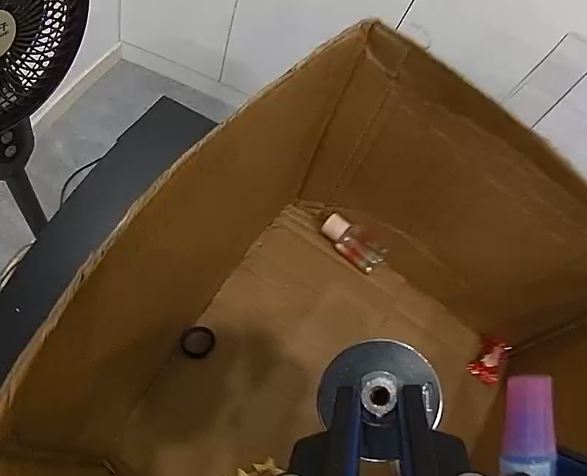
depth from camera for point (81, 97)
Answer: 1331 millimeters
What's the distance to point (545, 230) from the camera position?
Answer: 273 millimeters
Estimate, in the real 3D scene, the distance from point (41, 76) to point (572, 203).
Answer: 504 millimeters
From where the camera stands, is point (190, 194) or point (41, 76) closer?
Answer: Point (190, 194)
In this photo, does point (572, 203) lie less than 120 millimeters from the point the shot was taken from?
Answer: No
